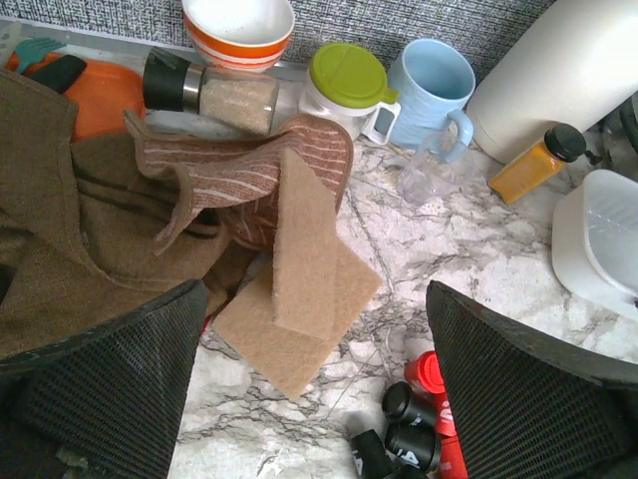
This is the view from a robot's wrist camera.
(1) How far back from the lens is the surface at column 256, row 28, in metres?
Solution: 0.439 metres
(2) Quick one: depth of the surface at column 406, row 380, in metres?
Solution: 0.375 metres
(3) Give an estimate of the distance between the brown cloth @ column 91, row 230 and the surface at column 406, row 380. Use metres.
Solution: 0.304 metres
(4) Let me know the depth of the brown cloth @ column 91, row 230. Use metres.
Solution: 0.290 metres
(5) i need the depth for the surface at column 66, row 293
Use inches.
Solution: 10.8 inches
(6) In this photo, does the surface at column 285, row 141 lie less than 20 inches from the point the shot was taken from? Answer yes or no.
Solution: yes
